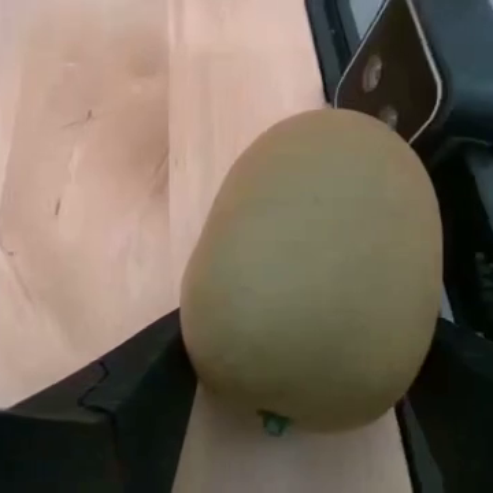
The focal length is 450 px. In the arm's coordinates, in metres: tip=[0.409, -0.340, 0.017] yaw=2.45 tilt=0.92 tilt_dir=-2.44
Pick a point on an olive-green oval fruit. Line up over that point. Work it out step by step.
Olive-green oval fruit: at (312, 292)
Where the gripper would land: (300, 328)
Gap right in the image ≈ -0.009 m, after correcting for the viewing angle (in raw pixels, the point is right of the landing spot)
Gap up in the image ≈ -0.008 m, after correcting for the viewing angle (in raw pixels, the point is above the landing spot)
Image right, in the arm's axes = (cos(yaw), sin(yaw)) = (cos(2.45), sin(2.45)) = (-0.770, 0.638)
Image up, in the arm's axes = (-sin(yaw), cos(yaw)) = (-0.638, -0.770)
Move = gap right · image right + gap up · image up = -0.009 · (-0.770, 0.638) + (-0.008) · (-0.638, -0.770) = (0.012, 0.000) m
Target = tip + move = (0.409, -0.340) + (0.012, 0.000) = (0.421, -0.340) m
Distance to move = √(0.012² + 0.000²) = 0.012 m
Already lined up (within 0.02 m)? 0.012 < 0.02, so yes
